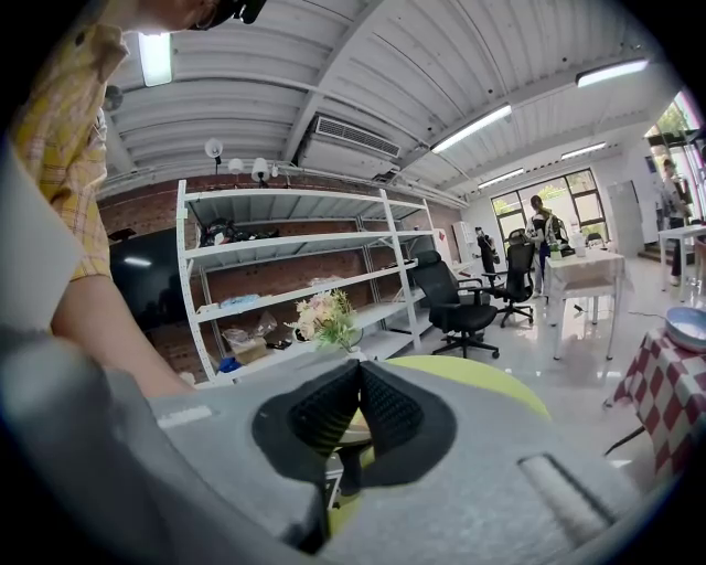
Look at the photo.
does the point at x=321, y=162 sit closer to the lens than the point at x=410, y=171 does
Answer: yes
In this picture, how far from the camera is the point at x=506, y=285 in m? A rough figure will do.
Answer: approx. 1.7 metres
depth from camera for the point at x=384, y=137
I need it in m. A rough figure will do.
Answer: approx. 2.1 metres
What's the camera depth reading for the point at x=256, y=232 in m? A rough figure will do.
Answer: approx. 1.2 metres
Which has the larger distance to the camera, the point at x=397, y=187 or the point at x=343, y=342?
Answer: the point at x=397, y=187
